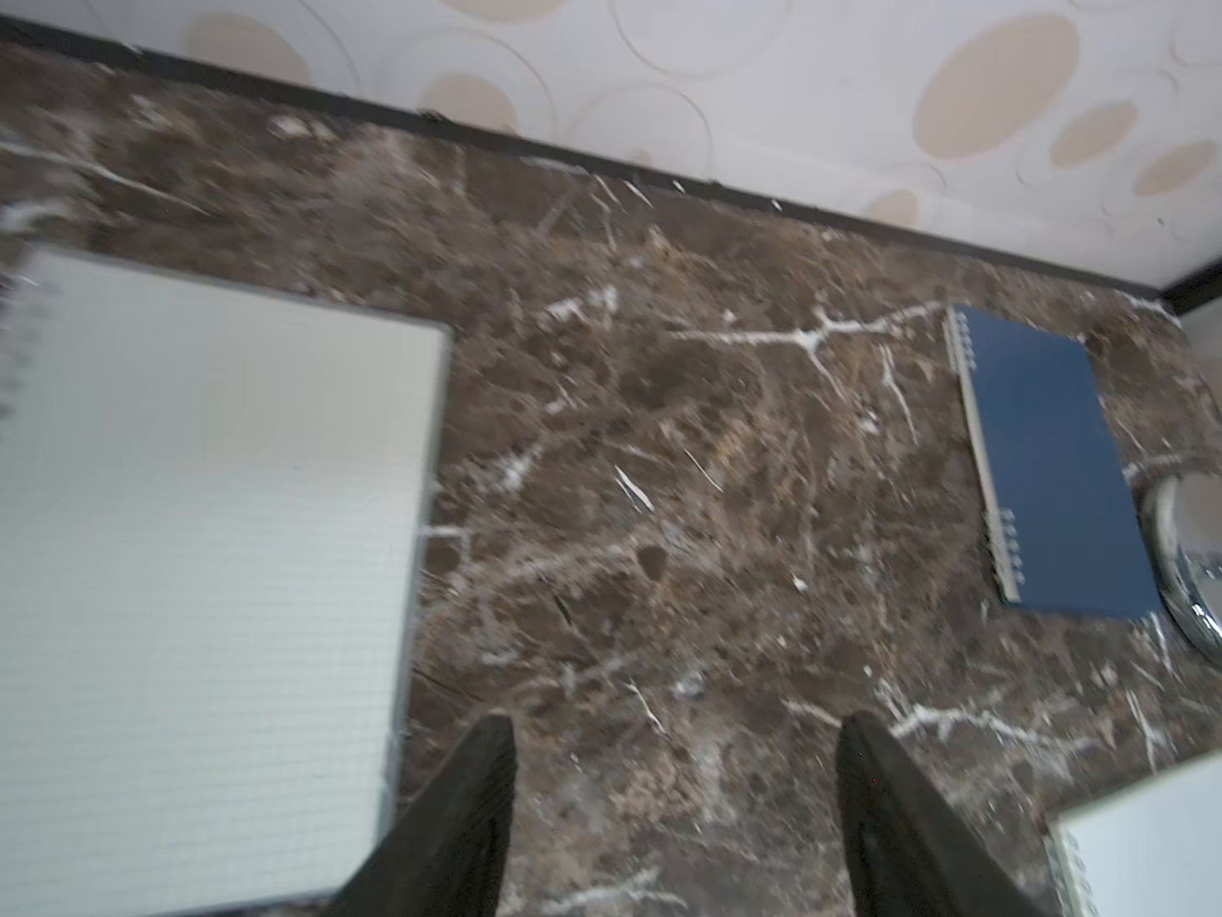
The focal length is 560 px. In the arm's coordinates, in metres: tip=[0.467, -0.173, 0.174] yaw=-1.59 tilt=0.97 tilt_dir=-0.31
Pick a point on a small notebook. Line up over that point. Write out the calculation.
Small notebook: at (167, 569)
Going straight down, the gripper lands at: (521, 722)
Gap right in the picture ~ -0.134 m
Gap up in the picture ~ 0.047 m
Picture right, in the arm's axes = (cos(yaw), sin(yaw)) = (cos(-1.59), sin(-1.59)) = (-0.019, -1.000)
Picture up, in the arm's axes = (-sin(yaw), cos(yaw)) = (1.000, -0.019)
Move = gap right * picture right + gap up * picture up = -0.134 * (-0.019, -1.000) + 0.047 * (1.000, -0.019) = (0.050, 0.133) m
Goal = tip + move = (0.467, -0.173) + (0.050, 0.133) = (0.517, -0.040) m
Length of the move = sqrt(0.050**2 + 0.133**2) = 0.142 m
Lined up before moving (within 0.02 m)? 0.142 >= 0.02, so no
